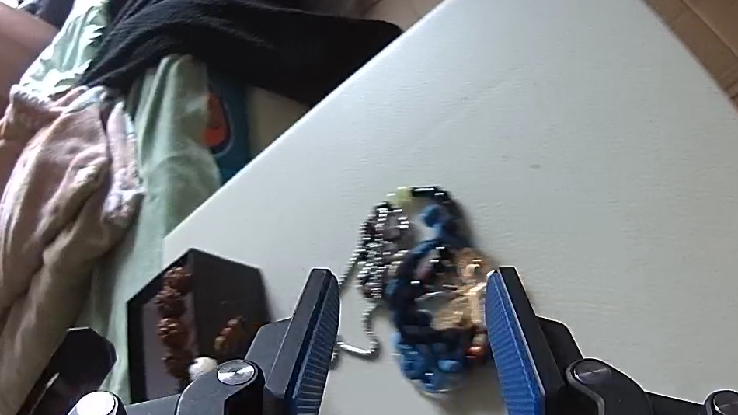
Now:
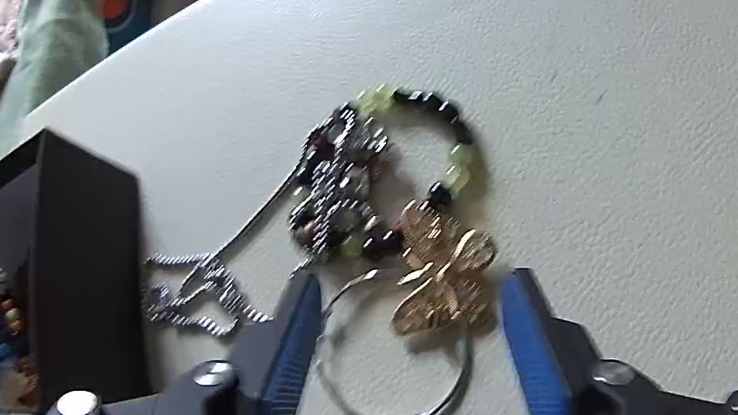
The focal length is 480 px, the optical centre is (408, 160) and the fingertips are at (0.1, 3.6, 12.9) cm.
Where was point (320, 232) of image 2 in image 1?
[375, 288]
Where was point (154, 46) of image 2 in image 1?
[257, 172]
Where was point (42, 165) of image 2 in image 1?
[192, 276]
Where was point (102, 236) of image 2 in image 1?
[241, 315]
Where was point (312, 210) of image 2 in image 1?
[369, 275]
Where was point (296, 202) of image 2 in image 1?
[360, 272]
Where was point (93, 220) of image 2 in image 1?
[233, 305]
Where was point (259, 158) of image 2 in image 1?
[336, 245]
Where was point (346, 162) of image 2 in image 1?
[386, 240]
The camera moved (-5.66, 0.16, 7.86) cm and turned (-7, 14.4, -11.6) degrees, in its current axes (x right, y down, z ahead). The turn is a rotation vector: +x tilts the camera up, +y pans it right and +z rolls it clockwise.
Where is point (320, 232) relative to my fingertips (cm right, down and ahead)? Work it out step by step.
In image 1: (375, 288)
Lens distortion: small
Without the rotation = (375, 288) rotated by (7, -14.4, 11.6) degrees = (231, 210)
Disparity in x = 231 - 320 = -89 px
Pixels from centre = 231 - 408 = -177 px
Depth = (focal length * move right - pixels from centre * move ahead) / disparity = (480 * (-5.66) - (-177) * 7.86) / (-89) = (-2716.8 - (-1391.22)) / (-89) = -1325.58 / (-89) = 14.9 cm
Right of the camera = (x - centre x) * depth / focal length = (320 - 408) * 14.9 / 480 = -2.7 cm
Down from the camera = (y - centre y) * depth / focal length = (232 - 160) * 14.9 / 480 = 2.2 cm
Offset = (right, down, depth) - fingertips = (-2.7, 2.2, 14.9) - (0.1, 3.6, 12.9) = (-2.8, -1.4, 2.0) cm
Between the fingers? no
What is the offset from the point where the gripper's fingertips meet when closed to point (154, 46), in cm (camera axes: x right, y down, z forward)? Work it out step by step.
In image 1: (257, 172)
Lens distortion: too large to triangulate
Depth ≈ 23.6 cm
Right of the camera ≈ -14.2 cm
Down from the camera ≈ -6.4 cm
Offset = (right, down, depth) - fingertips = (-14.2, -6.4, 23.6) - (0.1, 3.6, 12.9) = (-14.3, -10.0, 10.7) cm
Between the fingers? no
